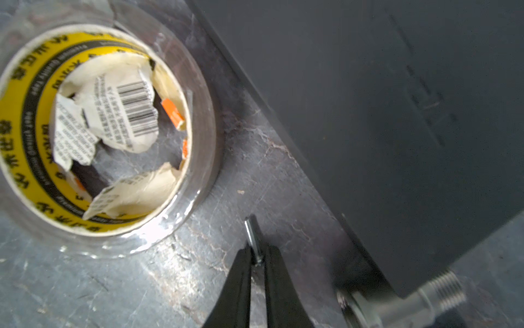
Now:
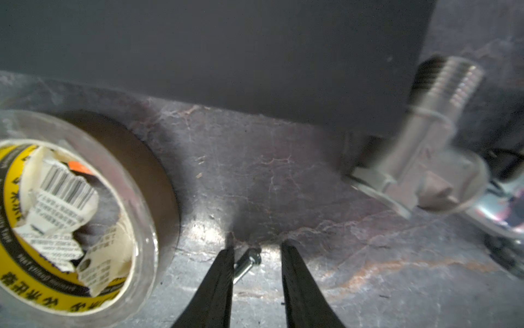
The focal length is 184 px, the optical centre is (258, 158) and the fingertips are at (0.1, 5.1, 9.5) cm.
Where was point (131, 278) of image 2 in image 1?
[130, 229]
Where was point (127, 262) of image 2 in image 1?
[123, 205]
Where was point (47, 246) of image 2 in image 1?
[69, 132]
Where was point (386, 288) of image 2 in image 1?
out of view
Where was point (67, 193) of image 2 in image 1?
[134, 112]
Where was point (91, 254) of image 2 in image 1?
[116, 183]
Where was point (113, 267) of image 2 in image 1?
[113, 202]
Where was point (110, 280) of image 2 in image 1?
[100, 211]
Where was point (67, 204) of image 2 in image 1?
[127, 121]
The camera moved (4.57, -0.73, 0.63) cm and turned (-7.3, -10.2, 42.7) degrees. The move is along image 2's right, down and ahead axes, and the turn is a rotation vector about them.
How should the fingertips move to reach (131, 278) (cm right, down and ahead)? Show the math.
Same point in image 1: (130, 229)
Lens distortion: small
With the camera's turn undone = (130, 229) rotated by (7.3, 10.2, -42.7) degrees = (238, 249)
Disparity in x = 238 - 131 = 107 px
Pixels from centre = 238 - 258 = -20 px
Depth = (focal length × move right - pixels from centre × move ahead) / disparity = (184 × 4.57 - (-20) × 0.63) / 107 = (840.88 - (-12.6)) / 107 = 853.48 / 107 = 8.0 cm
Right of the camera ≈ -5.5 cm
Down from the camera ≈ 4.9 cm
From the fingertips = (right, down, depth) - fingertips = (-5.5, 4.9, 8.0) - (0.1, 5.1, 9.5) = (-5.6, -0.2, -1.5) cm
Between the fingers? no
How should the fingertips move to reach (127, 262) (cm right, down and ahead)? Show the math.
Same point in image 1: (123, 205)
Lens distortion: small
With the camera's turn undone = (123, 205) rotated by (7.3, 10.2, -42.7) degrees = (219, 238)
Disparity in x = 219 - 127 = 92 px
Pixels from centre = 219 - 258 = -39 px
Depth = (focal length × move right - pixels from centre × move ahead) / disparity = (184 × 4.57 - (-39) × 0.63) / 92 = (840.88 - (-24.57)) / 92 = 865.45 / 92 = 9.4 cm
Right of the camera ≈ -6.7 cm
Down from the camera ≈ 5.0 cm
From the fingertips = (right, down, depth) - fingertips = (-6.7, 5.0, 9.4) - (0.1, 5.1, 9.5) = (-6.8, -0.1, -0.1) cm
Between the fingers? no
